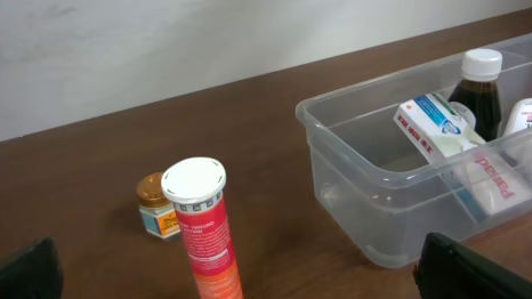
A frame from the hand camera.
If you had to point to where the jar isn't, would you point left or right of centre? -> right
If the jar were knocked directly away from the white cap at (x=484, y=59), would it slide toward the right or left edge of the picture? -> left
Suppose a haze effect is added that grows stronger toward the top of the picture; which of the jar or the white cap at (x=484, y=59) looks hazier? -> the white cap
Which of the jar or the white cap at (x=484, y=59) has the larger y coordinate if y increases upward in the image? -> the white cap
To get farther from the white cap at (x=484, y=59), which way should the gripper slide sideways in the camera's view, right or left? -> left
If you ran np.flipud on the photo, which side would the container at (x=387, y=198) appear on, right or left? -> right
